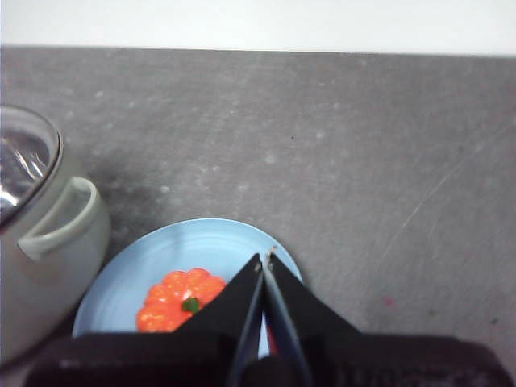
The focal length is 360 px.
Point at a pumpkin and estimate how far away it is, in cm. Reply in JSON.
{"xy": [179, 301], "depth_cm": 28.7}
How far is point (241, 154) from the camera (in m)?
0.504
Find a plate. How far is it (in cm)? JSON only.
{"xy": [122, 294], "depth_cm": 35.0}
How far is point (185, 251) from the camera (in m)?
0.387
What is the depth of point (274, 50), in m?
0.735
